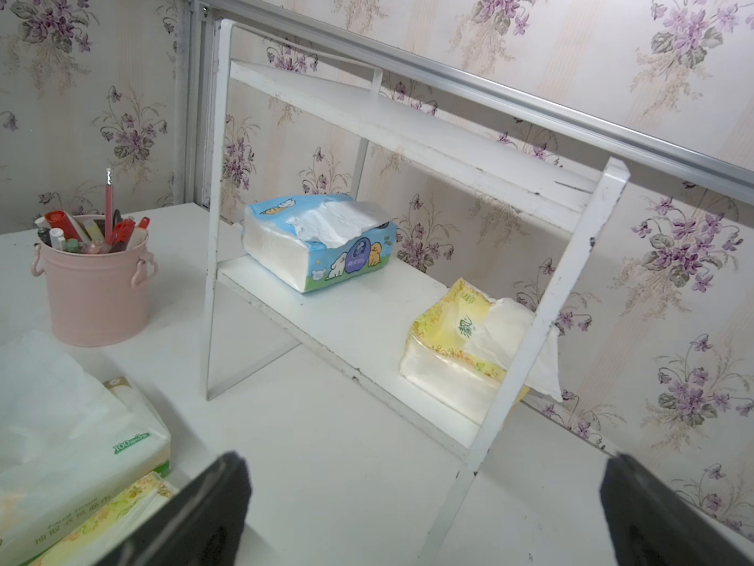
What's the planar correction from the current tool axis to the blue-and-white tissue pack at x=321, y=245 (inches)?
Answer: left by 3.7in / down by 2.0in
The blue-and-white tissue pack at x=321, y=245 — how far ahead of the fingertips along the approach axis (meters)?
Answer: about 0.251m
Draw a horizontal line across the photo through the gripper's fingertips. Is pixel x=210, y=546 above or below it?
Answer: below
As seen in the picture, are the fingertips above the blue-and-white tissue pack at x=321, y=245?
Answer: no
